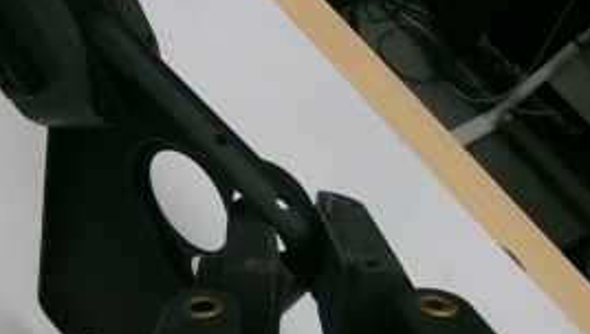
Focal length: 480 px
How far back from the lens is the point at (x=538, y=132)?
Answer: Close to 1869 mm.
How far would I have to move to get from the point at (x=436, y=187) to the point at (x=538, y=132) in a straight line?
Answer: Around 1640 mm.
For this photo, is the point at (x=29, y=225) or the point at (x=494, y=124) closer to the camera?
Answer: The point at (x=29, y=225) is closest.
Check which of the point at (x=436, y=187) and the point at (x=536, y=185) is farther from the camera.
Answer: The point at (x=536, y=185) is more distant.
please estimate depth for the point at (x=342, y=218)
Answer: I'd say 88 mm.
